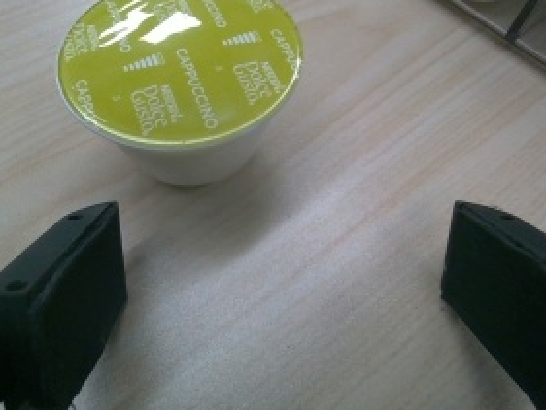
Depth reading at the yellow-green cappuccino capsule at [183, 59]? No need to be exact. 9 centimetres.
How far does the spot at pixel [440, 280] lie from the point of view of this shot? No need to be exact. 11 centimetres.
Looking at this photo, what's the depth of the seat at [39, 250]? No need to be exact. Not in view.
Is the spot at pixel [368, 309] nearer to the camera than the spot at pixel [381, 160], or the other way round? The spot at pixel [368, 309].
